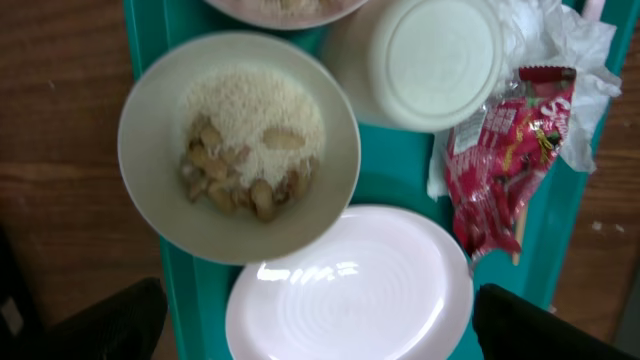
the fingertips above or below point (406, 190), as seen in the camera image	below
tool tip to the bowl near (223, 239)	4 in
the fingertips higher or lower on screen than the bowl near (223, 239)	lower
